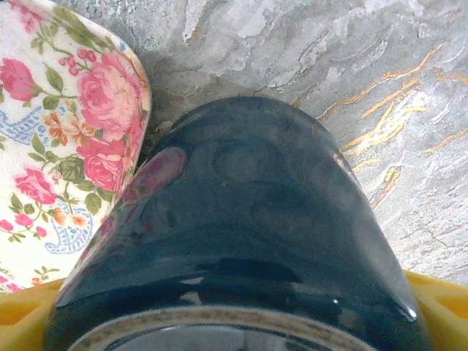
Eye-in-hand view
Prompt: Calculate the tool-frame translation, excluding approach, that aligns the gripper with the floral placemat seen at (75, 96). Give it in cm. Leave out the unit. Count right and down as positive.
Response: -6.4, -5.2

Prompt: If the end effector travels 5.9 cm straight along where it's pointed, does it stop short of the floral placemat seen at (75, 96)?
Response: No

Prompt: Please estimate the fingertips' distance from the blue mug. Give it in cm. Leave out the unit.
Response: 4.6

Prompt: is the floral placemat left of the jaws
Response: Yes

